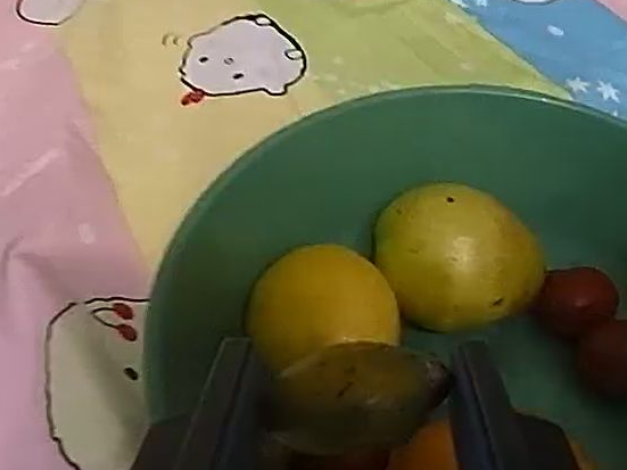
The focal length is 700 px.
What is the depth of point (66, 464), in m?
0.199
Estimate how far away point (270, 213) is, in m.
0.235
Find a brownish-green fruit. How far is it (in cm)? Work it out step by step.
Position in the image: (355, 396)
Opposite edges: (357, 342), (361, 453)
Size in the image = sqrt((361 - 357)^2 + (453 - 342)^2) = 111 px
Actual size ≈ 1.9 cm
Depth = focal length * actual size / size in the image = 700 * 1.9 / 111 = 12.0 cm
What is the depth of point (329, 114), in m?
0.243
